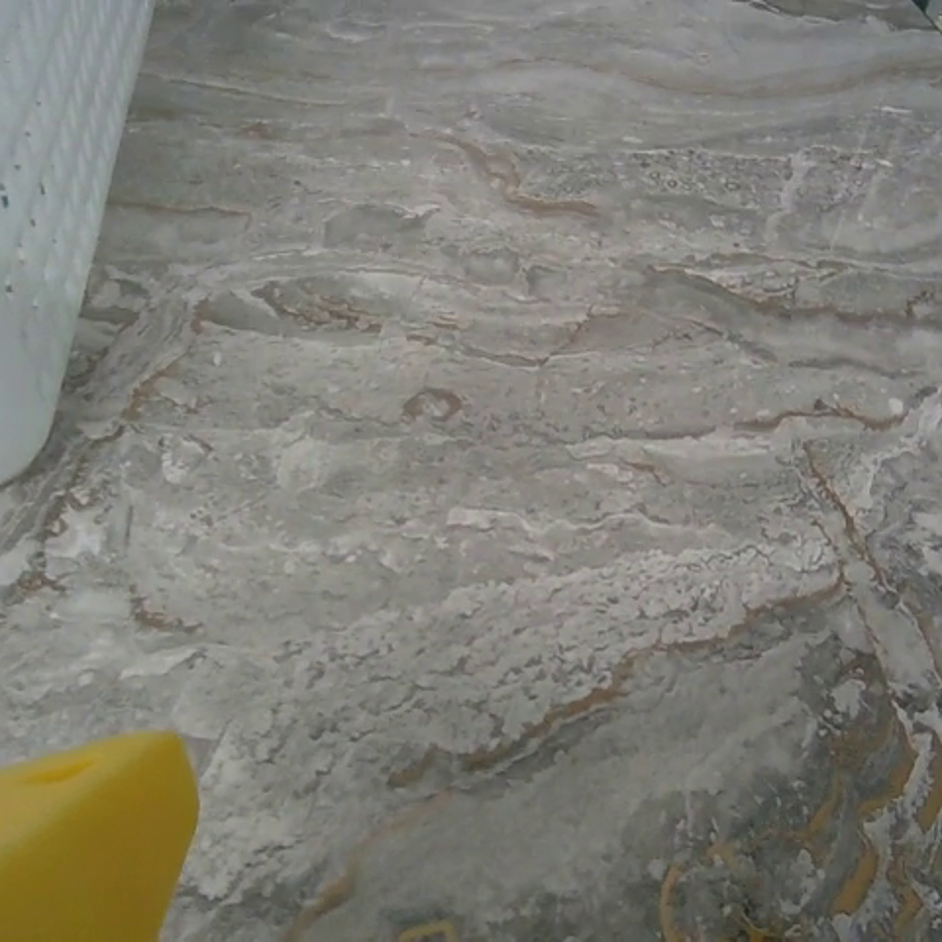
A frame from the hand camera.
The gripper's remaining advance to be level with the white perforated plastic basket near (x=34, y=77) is one hundred fifteen millimetres.
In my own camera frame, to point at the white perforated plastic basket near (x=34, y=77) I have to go up.
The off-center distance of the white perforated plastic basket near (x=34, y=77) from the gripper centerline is one hundred fourteen millimetres to the left.
